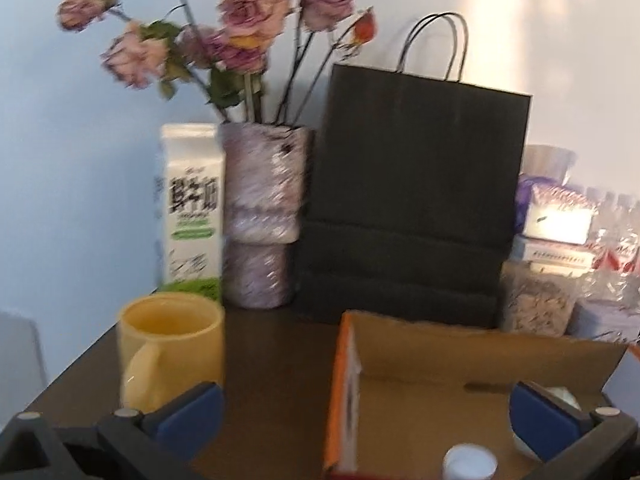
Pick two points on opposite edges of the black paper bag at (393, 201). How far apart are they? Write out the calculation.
Actual span ≈ 26.5 cm
Endpoints: (308, 187), (514, 221)
Span in pixels = √((514 - 308)² + (221 - 187)²) = 209 px
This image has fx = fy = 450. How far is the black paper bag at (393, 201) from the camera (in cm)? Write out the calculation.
Depth = focal length · actual span / span in pixels = 450 · 26.5 / 209 = 57.1 cm
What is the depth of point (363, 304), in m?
0.592
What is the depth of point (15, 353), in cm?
74.8
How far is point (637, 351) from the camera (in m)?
0.438
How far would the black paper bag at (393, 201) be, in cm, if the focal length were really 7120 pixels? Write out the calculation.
Depth = focal length · actual span / span in pixels = 7120 · 26.5 / 209 = 902.8 cm
